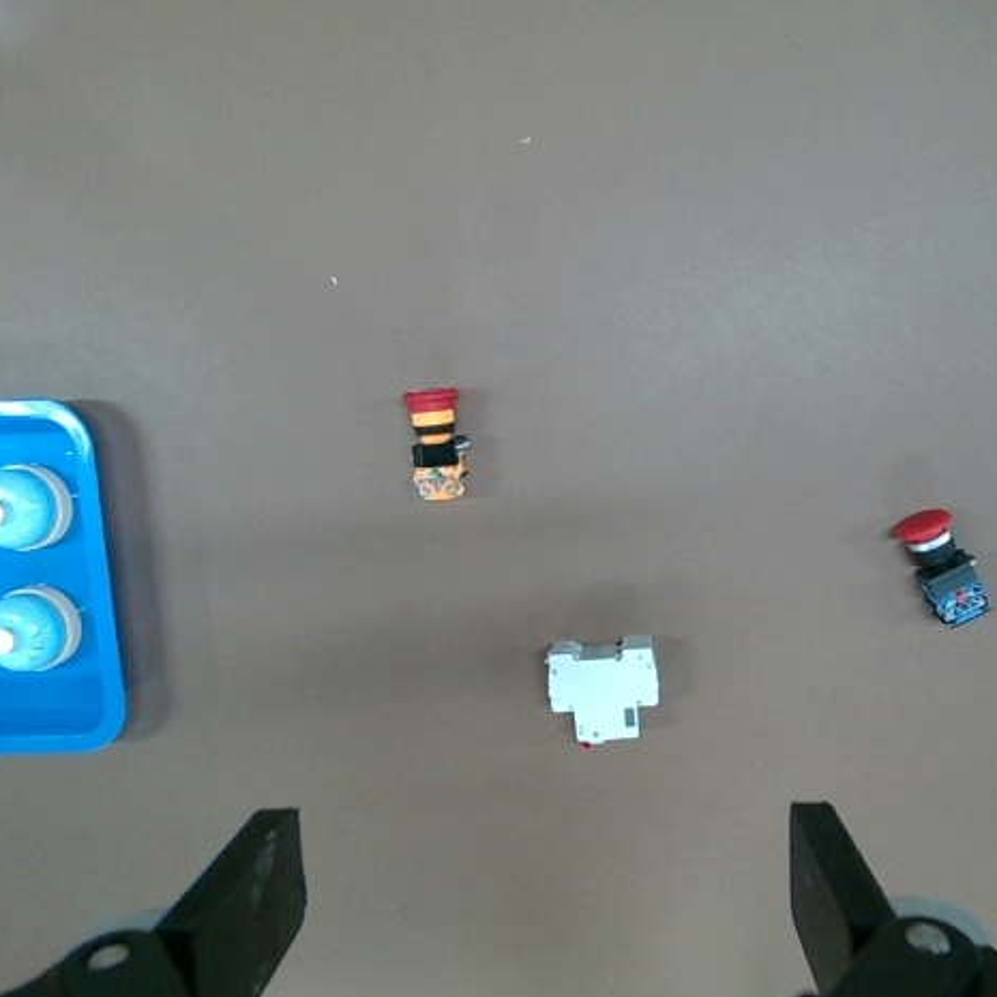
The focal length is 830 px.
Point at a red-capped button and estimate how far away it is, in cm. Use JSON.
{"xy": [923, 526], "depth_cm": 57.0}
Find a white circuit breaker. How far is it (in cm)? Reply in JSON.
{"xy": [603, 685], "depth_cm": 58.8}
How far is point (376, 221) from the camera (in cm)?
58.2
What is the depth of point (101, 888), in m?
0.67
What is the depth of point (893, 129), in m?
0.56
